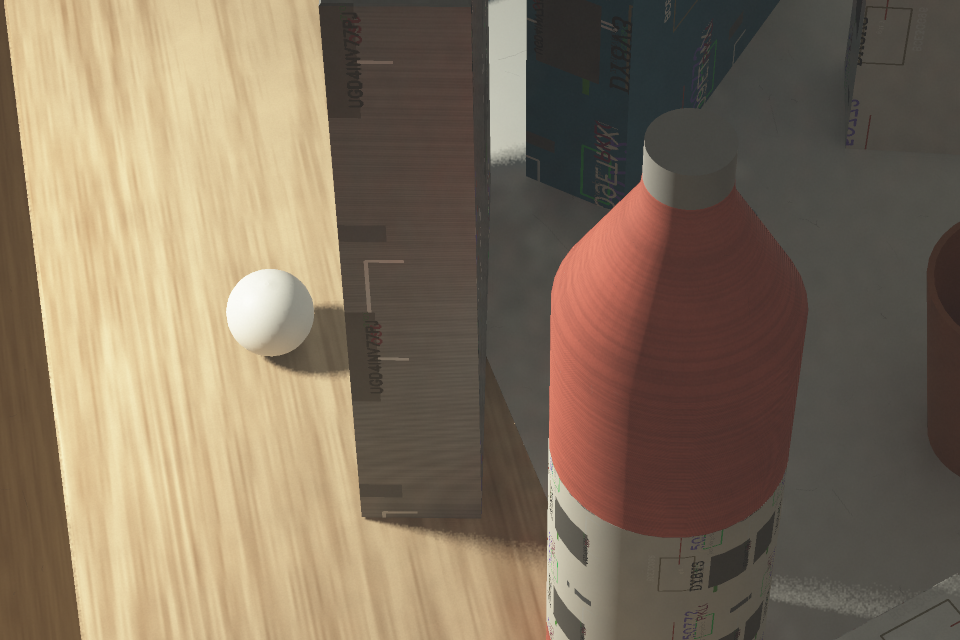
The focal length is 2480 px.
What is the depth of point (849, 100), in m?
1.21
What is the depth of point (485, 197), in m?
1.09
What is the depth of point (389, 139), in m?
0.90
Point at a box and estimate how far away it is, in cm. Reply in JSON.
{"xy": [413, 243], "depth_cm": 93.9}
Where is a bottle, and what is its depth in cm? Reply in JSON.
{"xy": [671, 403], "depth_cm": 82.1}
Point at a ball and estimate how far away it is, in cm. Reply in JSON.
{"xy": [270, 312], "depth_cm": 110.8}
